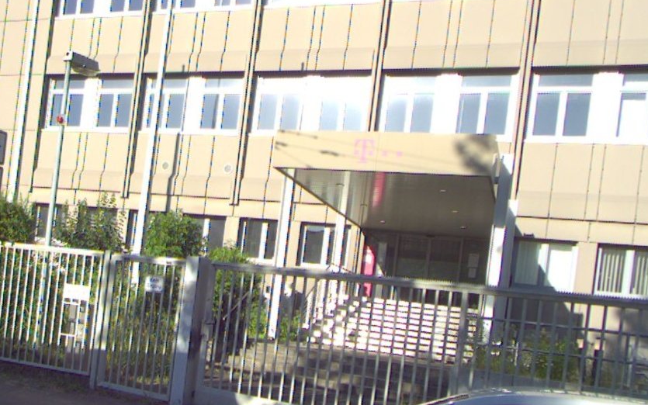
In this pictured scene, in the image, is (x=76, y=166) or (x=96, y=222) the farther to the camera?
(x=76, y=166)

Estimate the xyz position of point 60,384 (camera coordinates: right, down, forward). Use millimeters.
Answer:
(-3804, 2503, 10474)

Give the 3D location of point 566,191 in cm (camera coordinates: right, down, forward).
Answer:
(732, -21, 2626)

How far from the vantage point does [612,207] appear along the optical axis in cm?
2571

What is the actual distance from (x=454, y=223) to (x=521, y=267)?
12.9ft

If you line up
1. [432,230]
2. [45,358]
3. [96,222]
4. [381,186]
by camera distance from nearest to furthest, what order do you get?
[45,358], [381,186], [96,222], [432,230]

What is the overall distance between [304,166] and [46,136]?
1765 centimetres

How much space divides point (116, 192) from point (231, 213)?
5.06 meters

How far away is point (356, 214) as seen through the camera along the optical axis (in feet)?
79.2

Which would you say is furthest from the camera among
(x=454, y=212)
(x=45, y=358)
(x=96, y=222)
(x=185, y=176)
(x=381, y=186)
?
(x=185, y=176)

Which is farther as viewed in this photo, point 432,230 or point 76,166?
point 76,166

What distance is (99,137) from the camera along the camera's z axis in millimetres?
30826

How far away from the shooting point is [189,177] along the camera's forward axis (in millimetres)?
29425

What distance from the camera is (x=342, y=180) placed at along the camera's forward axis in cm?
1876

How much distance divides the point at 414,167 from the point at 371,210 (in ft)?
19.1

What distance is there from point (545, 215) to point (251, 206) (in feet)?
32.1

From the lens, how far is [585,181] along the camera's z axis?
26152 mm

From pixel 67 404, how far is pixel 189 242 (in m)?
17.1

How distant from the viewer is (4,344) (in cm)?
1149

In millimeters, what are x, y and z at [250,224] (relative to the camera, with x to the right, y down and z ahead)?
(-2912, 793, 30097)

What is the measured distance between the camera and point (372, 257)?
1062 inches

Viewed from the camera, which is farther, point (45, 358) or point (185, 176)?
point (185, 176)

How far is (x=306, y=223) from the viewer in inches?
1102
